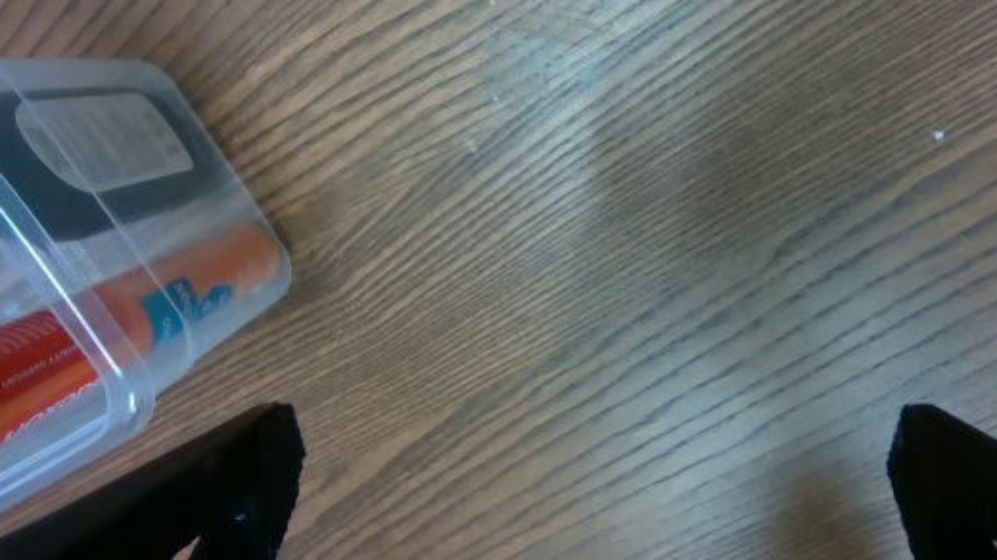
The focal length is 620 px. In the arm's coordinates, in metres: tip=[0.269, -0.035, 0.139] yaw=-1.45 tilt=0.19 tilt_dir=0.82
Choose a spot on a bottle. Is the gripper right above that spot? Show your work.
Bottle: at (83, 146)
Spot straight below the gripper: (637, 196)
Error right in the image: about -0.183 m
Error up in the image: about 0.022 m
Image right, in the arm's axes = (cos(yaw), sin(yaw)) = (cos(-1.45), sin(-1.45)) = (0.121, -0.993)
Image up, in the arm's axes = (-sin(yaw), cos(yaw)) = (0.993, 0.121)
Move = error right * image right + error up * image up = -0.183 * (0.121, -0.993) + 0.022 * (0.993, 0.121) = (0.000, 0.184) m
New position = tip + move = (0.269, -0.035) + (0.000, 0.184) = (0.269, 0.149) m
Length of the move = sqrt(0.000^2 + 0.184^2) = 0.184 m
Lined up (within 0.02 m)? 0.184 >= 0.02, so no
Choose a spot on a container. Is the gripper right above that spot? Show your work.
Container: at (121, 215)
Spot straight below the gripper: (637, 196)
Error right in the image: about -0.169 m
Error up in the image: about -0.001 m
Image right, in the arm's axes = (cos(yaw), sin(yaw)) = (cos(-1.45), sin(-1.45)) = (0.121, -0.993)
Image up, in the arm's axes = (-sin(yaw), cos(yaw)) = (0.993, 0.121)
Move = error right * image right + error up * image up = -0.169 * (0.121, -0.993) + (-0.001) * (0.993, 0.121) = (-0.021, 0.168) m
New position = tip + move = (0.269, -0.035) + (-0.021, 0.168) = (0.248, 0.133) m
Length of the move = sqrt((-0.021)^2 + 0.168^2) = 0.169 m
Lined up (within 0.02 m)? 0.169 >= 0.02, so no
